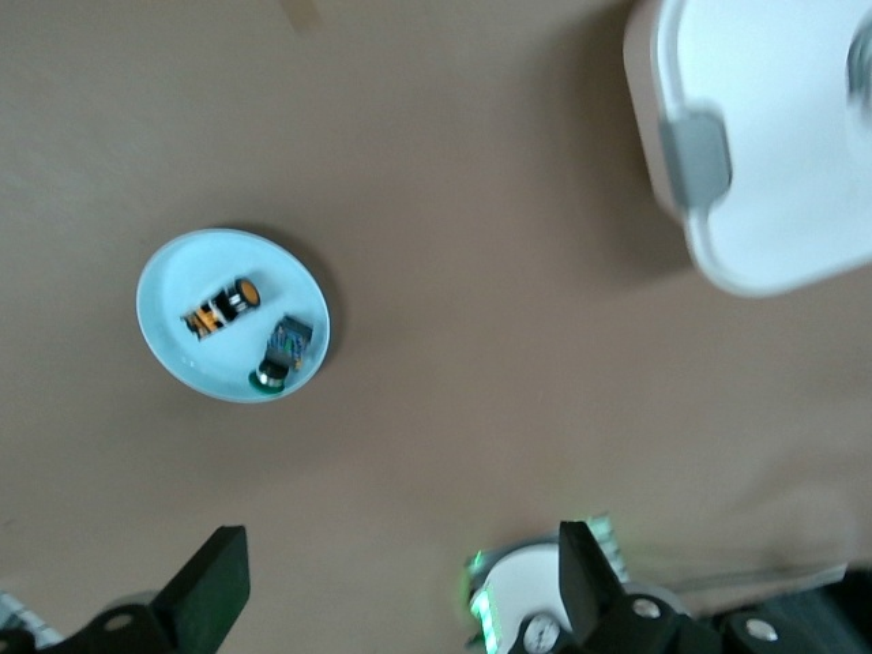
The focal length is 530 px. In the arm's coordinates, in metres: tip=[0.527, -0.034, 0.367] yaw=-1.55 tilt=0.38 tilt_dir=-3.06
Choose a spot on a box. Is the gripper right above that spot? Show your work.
Box: at (777, 136)
Going straight down, the gripper lands at: (417, 221)
Offset right in the picture ≈ 0.231 m
Offset up in the picture ≈ 0.087 m
Picture right, in the arm's axes = (cos(yaw), sin(yaw)) = (cos(-1.55), sin(-1.55)) = (0.021, -1.000)
Picture up, in the arm's axes = (-sin(yaw), cos(yaw)) = (1.000, 0.021)
Move = offset right × picture right + offset up × picture up = 0.231 × (0.021, -1.000) + 0.087 × (1.000, 0.021) = (0.092, -0.229) m
Target = tip + move = (0.527, -0.034) + (0.092, -0.229) = (0.619, -0.263) m
Length of the move = √(0.092² + (-0.229)²) = 0.247 m
Lined up (within 0.02 m)? 0.247 ≥ 0.02, so no
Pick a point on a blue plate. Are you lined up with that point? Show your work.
Blue plate: at (205, 273)
Going straight down, the gripper lands at: (417, 221)
Offset right in the picture ≈ -0.208 m
Offset up in the picture ≈ -0.043 m
Picture right, in the arm's axes = (cos(yaw), sin(yaw)) = (cos(-1.55), sin(-1.55)) = (0.021, -1.000)
Picture up, in the arm's axes = (-sin(yaw), cos(yaw)) = (1.000, 0.021)
Move = offset right × picture right + offset up × picture up = -0.208 × (0.021, -1.000) + (-0.043) × (1.000, 0.021) = (-0.047, 0.207) m
Target = tip + move = (0.527, -0.034) + (-0.047, 0.207) = (0.480, 0.173) m
Length of the move = √((-0.047)² + 0.207²) = 0.212 m
Lined up (within 0.02 m)? 0.212 ≥ 0.02, so no
